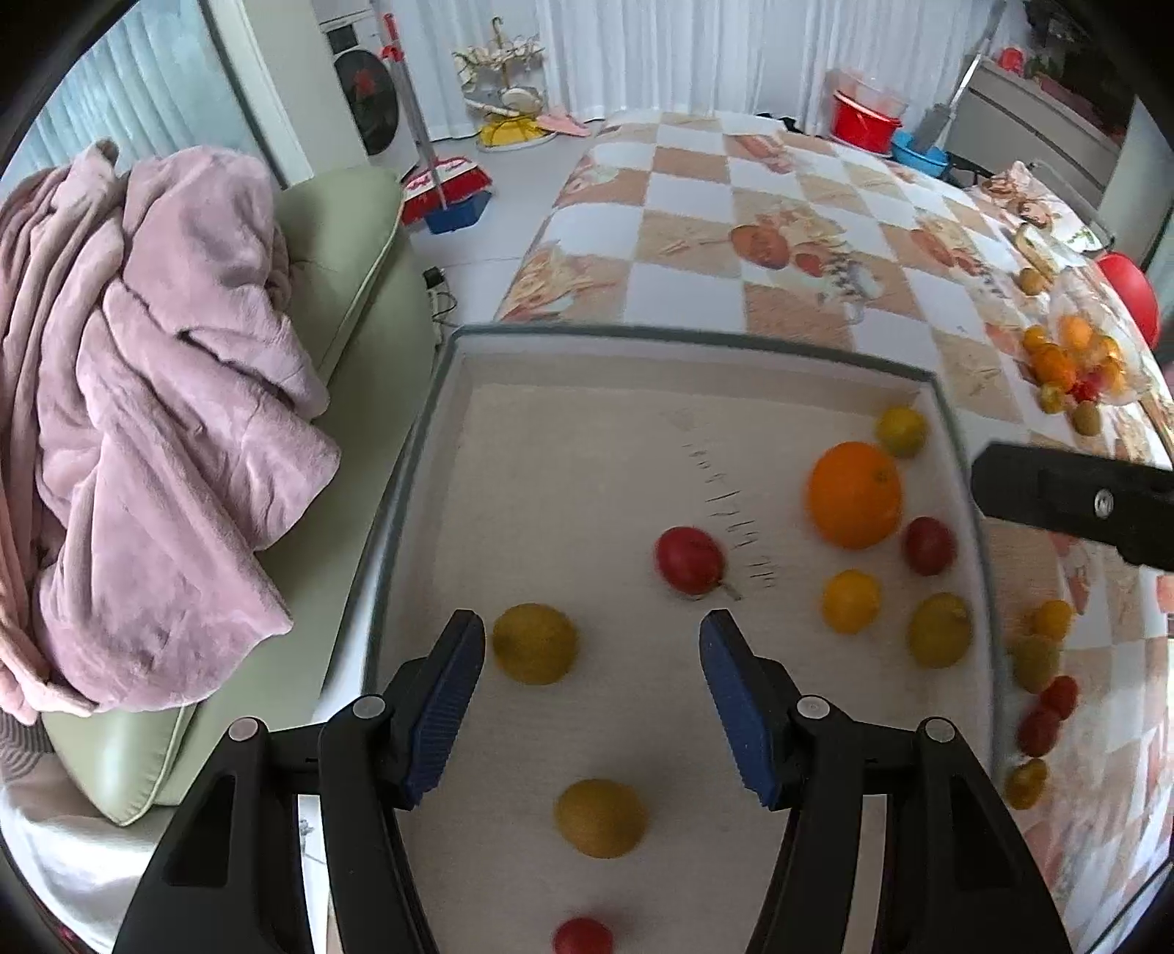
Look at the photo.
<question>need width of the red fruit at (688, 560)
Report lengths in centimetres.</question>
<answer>2.4</answer>
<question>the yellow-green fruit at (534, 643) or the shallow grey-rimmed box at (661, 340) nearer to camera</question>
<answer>yellow-green fruit</answer>
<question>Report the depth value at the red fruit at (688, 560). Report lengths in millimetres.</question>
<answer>136</answer>
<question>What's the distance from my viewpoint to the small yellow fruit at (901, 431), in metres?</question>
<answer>0.159</answer>
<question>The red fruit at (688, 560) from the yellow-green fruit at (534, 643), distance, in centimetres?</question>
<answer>5.3</answer>
